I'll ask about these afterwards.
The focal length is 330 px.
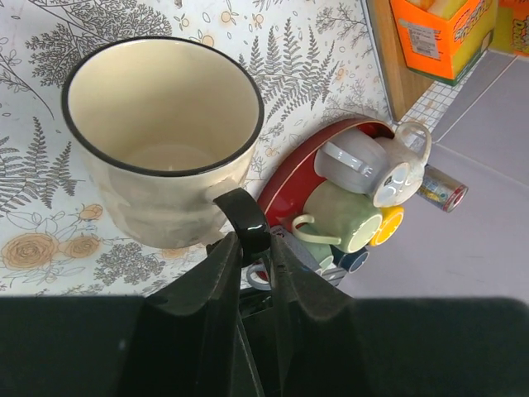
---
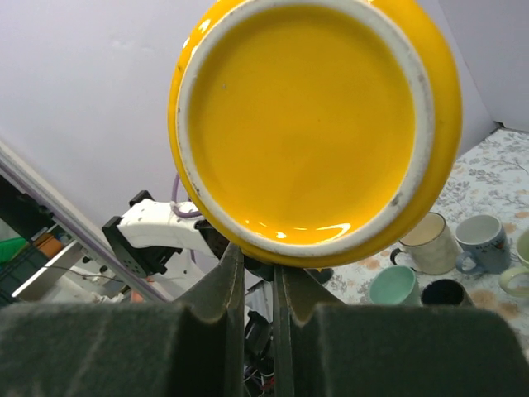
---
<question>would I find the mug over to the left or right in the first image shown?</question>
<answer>left</answer>
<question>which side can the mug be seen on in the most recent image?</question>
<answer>right</answer>
